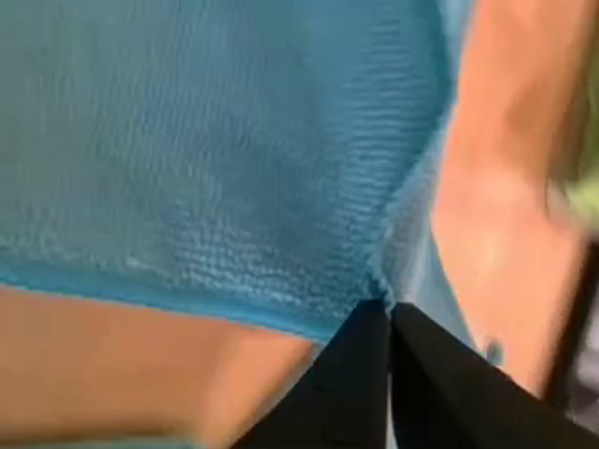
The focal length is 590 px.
- Distance of the surface at (565, 111) from the lens?
- 363 mm.
- From where this photo was taken, how far away is the surface at (473, 323)?
- 341 mm.
- Let me know the depth of the surface at (460, 277).
- 310 mm.
- Can you tell how far the surface at (51, 401) is from the camera?
- 152 mm.
- Give me the range from the camera to the surface at (228, 429).
- 205 mm.
